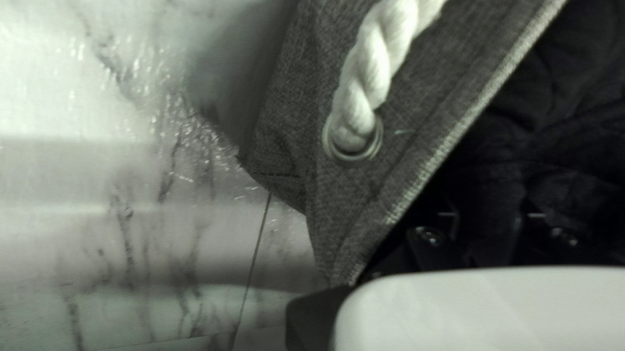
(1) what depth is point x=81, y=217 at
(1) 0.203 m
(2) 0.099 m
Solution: 1
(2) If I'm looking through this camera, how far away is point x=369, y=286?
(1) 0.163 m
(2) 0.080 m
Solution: 2
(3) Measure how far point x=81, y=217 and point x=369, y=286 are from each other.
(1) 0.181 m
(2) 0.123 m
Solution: 1
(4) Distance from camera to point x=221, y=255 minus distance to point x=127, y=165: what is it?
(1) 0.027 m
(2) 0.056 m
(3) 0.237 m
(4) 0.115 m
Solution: 2
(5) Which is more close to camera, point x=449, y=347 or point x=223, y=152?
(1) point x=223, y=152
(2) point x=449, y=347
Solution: 2
